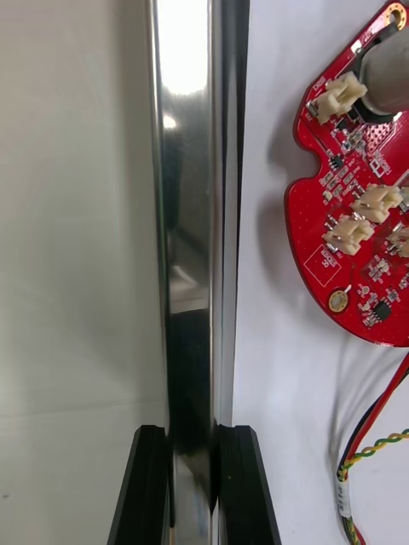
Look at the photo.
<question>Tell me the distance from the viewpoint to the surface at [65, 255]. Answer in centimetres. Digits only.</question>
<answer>11.7</answer>
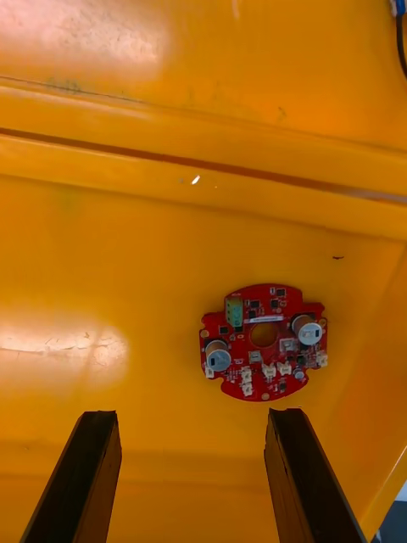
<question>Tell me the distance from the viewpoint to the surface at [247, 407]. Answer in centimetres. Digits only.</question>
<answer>27.4</answer>
